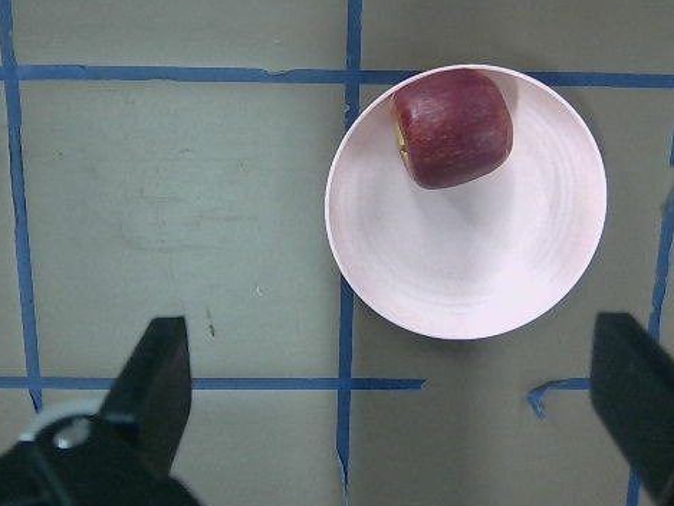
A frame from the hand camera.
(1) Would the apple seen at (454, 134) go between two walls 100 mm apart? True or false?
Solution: true
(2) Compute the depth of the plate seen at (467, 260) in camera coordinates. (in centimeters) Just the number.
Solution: 50.0
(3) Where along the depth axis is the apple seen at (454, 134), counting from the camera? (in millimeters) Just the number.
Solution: 402
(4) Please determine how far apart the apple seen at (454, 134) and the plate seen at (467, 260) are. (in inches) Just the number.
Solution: 5.3
